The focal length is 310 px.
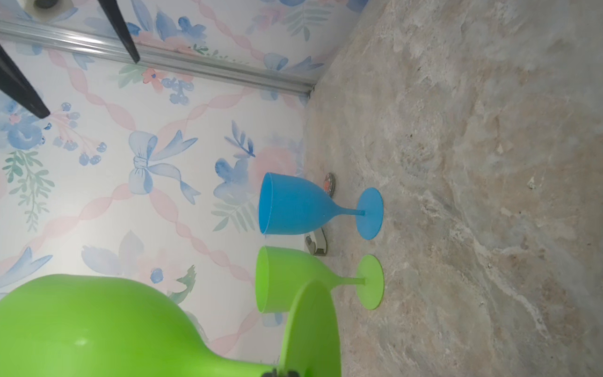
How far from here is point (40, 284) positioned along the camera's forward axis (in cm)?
14.7

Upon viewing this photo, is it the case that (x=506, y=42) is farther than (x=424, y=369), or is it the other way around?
(x=424, y=369)

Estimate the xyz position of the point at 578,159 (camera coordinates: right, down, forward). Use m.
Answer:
(0.198, -0.019, 0.244)

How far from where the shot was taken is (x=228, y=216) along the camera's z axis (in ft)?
2.417

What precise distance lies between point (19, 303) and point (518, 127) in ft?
1.204

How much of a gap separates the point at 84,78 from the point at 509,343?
885mm

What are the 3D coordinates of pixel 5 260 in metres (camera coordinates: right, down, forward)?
(-0.583, 0.133, 0.569)

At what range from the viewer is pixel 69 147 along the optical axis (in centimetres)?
66.1

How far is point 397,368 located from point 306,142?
53.0cm

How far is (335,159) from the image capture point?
632 mm

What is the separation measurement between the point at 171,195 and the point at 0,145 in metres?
0.354

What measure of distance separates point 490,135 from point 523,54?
6.6 centimetres

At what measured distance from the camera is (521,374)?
0.847 ft

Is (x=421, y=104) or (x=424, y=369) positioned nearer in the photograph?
(x=424, y=369)

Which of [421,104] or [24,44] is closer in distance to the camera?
[421,104]

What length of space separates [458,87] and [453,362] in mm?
268

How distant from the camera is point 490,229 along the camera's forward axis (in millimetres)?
301

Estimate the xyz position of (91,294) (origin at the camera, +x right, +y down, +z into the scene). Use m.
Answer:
(-0.103, 0.048, 0.143)

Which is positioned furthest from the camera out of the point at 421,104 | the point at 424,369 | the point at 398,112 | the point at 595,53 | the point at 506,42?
the point at 398,112

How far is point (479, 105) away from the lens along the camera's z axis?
33.0 cm

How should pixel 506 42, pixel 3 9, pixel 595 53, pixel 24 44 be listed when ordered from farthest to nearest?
pixel 24 44, pixel 3 9, pixel 506 42, pixel 595 53

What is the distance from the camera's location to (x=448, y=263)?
34.0 centimetres

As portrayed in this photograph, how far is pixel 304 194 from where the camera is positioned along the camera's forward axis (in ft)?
1.396
